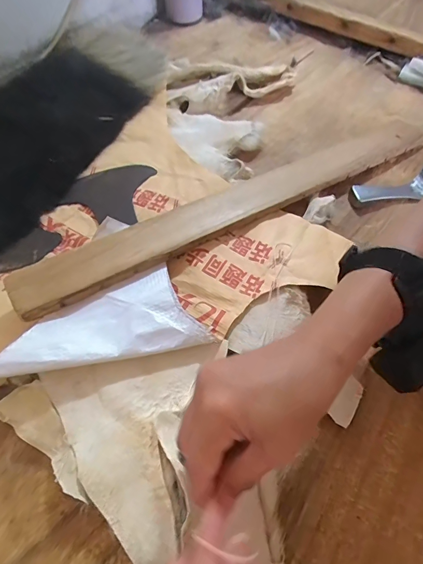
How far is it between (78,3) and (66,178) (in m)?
0.315

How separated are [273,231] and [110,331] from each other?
7.19 inches

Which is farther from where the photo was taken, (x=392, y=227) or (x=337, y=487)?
(x=392, y=227)

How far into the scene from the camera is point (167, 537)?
233mm

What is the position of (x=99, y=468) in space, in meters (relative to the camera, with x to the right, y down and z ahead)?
(-0.078, 0.130, 0.246)

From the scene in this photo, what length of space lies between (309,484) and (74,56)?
566 millimetres

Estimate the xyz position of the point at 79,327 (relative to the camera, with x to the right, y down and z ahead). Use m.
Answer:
(-0.108, 0.037, 0.288)

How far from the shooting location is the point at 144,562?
227mm

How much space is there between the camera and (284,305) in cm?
31.4

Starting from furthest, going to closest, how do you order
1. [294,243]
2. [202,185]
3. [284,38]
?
[284,38] → [202,185] → [294,243]

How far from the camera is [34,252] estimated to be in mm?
360

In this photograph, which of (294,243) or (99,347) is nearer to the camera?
(99,347)

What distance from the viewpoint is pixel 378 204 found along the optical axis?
0.392m

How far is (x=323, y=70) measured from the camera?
53.0 centimetres

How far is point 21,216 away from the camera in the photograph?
1.247 ft

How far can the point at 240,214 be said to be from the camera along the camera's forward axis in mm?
355

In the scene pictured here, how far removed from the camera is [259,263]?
337 millimetres

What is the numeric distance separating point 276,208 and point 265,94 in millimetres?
231

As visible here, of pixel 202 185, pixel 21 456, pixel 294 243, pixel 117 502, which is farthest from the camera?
pixel 202 185

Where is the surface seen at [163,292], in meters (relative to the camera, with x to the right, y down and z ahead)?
(-0.041, 0.009, 0.302)

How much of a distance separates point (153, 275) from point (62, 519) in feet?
0.636

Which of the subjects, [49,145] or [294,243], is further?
[49,145]

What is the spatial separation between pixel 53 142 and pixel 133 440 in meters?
0.351
